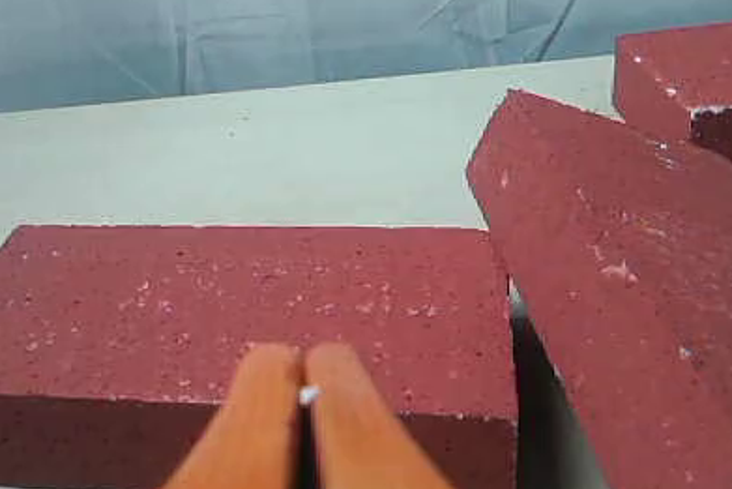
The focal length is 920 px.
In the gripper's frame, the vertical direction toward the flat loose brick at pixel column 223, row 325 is down.
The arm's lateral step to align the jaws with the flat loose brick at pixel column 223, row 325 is 3 cm to the left.
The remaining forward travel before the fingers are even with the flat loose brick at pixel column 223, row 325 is 22 cm.
